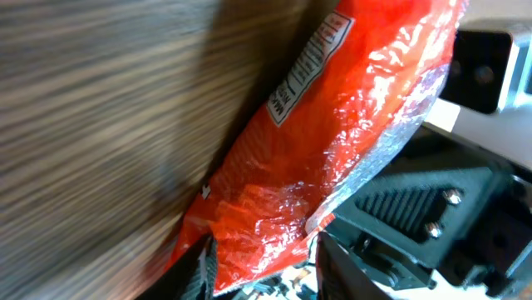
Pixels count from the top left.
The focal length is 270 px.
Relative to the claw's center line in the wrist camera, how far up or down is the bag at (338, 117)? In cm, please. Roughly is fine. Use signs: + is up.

5

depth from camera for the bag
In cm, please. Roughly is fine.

8

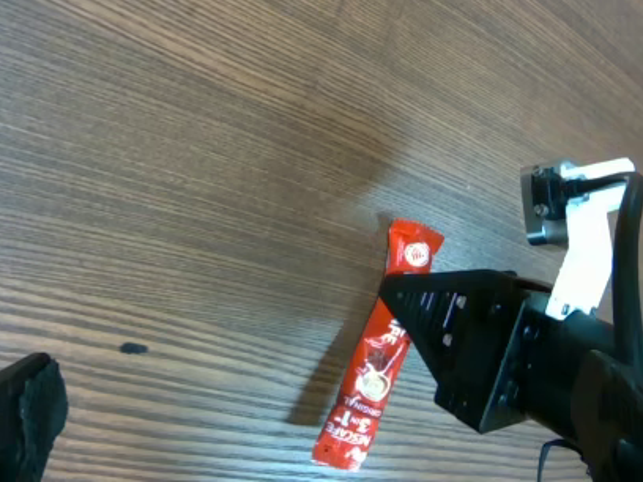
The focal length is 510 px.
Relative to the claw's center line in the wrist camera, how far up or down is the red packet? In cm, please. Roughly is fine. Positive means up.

-18

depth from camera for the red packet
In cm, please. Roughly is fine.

29

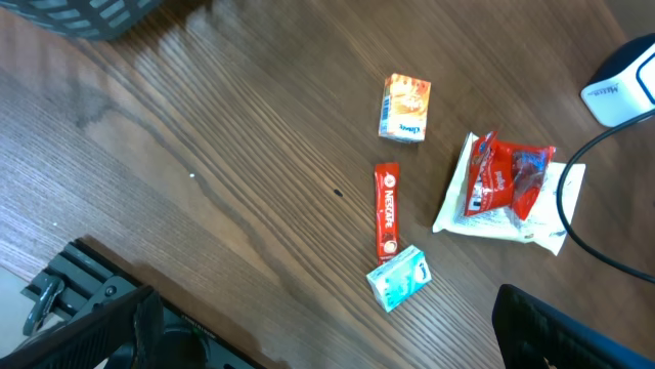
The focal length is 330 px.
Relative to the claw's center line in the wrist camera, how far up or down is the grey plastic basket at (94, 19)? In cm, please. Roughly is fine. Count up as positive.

8

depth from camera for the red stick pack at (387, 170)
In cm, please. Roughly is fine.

41

